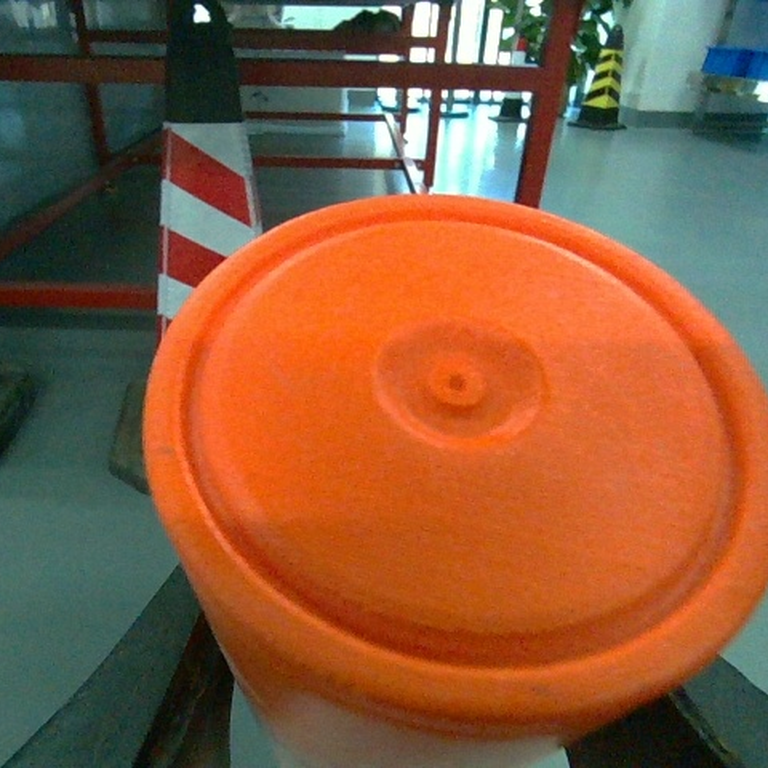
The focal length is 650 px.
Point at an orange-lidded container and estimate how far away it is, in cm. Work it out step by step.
Position in the image: (464, 450)
Edges: (330, 206), (599, 725)
Apparent span = √((599 - 330)² + (725 - 206)²) = 585 px
Physical span ≈ 6.0 cm
Depth = focal length × physical span / apparent span = 650 × 6.0 / 585 = 6.7 cm
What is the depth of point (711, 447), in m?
0.062
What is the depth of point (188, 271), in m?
0.921
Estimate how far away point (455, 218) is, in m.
0.065
